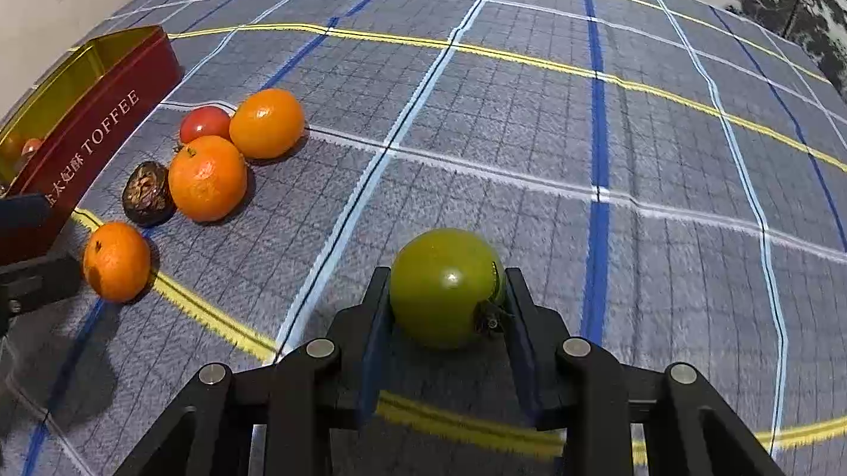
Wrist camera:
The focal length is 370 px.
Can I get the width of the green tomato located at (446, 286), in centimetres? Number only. 3.1
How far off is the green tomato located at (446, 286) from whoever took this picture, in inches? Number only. 3.6
